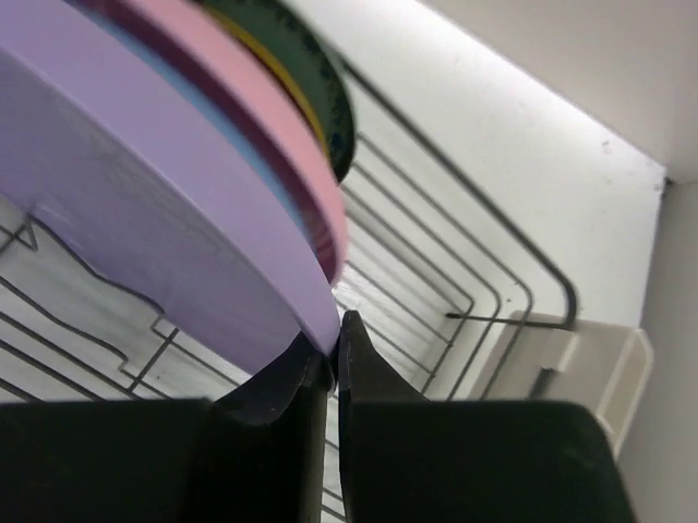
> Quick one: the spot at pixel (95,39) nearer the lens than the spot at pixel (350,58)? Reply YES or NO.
YES
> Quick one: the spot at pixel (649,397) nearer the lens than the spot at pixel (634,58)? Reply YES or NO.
NO
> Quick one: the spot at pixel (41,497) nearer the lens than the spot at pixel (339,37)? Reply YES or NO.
YES
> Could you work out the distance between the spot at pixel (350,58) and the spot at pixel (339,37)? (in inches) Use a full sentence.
The vector from the spot at pixel (350,58) to the spot at pixel (339,37) has a length of 0.8 inches.
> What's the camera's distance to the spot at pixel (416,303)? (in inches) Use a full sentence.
The distance from the camera to the spot at pixel (416,303) is 15.3 inches.
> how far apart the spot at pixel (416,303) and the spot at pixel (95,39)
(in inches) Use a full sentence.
The spot at pixel (416,303) and the spot at pixel (95,39) sit about 13.5 inches from each other.
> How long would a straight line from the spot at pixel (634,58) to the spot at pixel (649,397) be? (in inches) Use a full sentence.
The segment joining the spot at pixel (634,58) and the spot at pixel (649,397) has a length of 14.9 inches.
